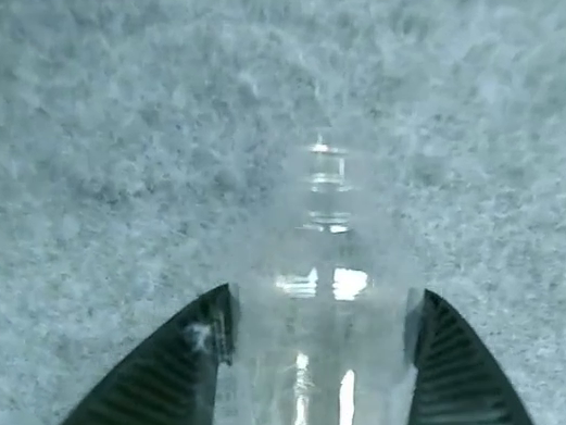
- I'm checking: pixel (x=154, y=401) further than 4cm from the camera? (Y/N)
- Y
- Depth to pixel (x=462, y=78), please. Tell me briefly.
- I'd estimate 10.6cm.
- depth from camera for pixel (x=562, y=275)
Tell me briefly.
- Depth: 12.5cm.
